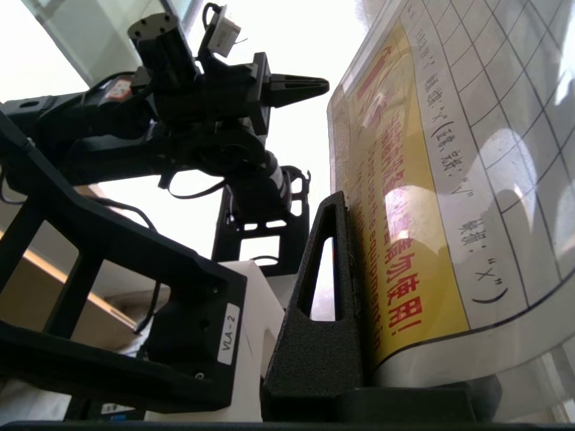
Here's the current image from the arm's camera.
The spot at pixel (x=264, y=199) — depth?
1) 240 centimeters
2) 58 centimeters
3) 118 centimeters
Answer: 2) 58 centimeters
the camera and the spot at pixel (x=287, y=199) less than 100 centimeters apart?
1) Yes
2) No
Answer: 1) Yes
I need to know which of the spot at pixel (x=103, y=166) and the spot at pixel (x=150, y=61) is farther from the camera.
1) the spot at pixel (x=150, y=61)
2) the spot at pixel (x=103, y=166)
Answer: 2) the spot at pixel (x=103, y=166)
